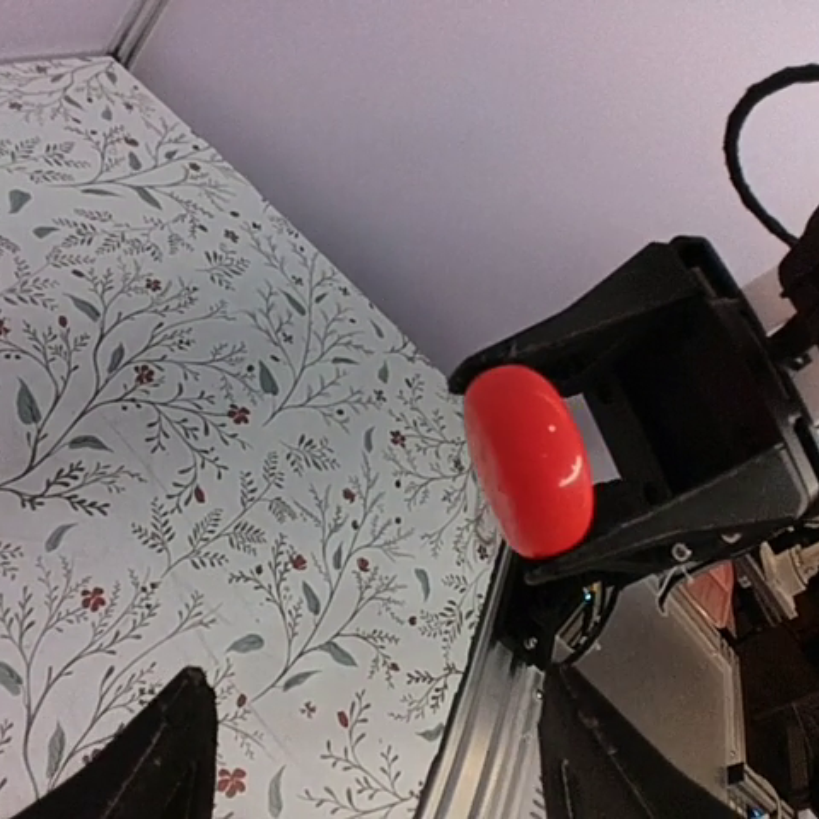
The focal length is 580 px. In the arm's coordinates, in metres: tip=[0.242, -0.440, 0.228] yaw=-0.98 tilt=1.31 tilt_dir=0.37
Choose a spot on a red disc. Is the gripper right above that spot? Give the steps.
Red disc: pixel (528, 453)
Going straight down, the gripper lands at: (81, 764)
Offset right in the picture ~ 0.019 m
Offset up in the picture ~ 0.048 m
Picture right, in the arm's axes = (cos(yaw), sin(yaw)) = (cos(-0.98), sin(-0.98)) = (0.557, -0.830)
Picture up, in the arm's axes = (-sin(yaw), cos(yaw)) = (0.830, 0.557)
Move = offset right * picture right + offset up * picture up = 0.019 * (0.557, -0.830) + 0.048 * (0.830, 0.557) = (0.050, 0.011) m
New position = tip + move = (0.242, -0.440) + (0.050, 0.011) = (0.292, -0.429) m
Length of the move = sqrt(0.050**2 + 0.011**2) = 0.051 m
Lined up (within 0.02 m)? 0.051 >= 0.02, so no
